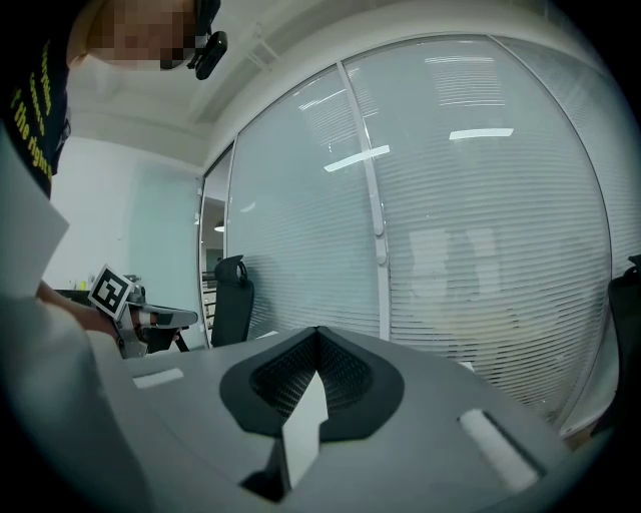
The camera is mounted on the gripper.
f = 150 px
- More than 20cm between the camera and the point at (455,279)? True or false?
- True.
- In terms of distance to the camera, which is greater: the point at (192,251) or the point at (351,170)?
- The point at (192,251).
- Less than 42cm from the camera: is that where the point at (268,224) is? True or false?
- False.
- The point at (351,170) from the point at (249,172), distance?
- Approx. 78.2cm.
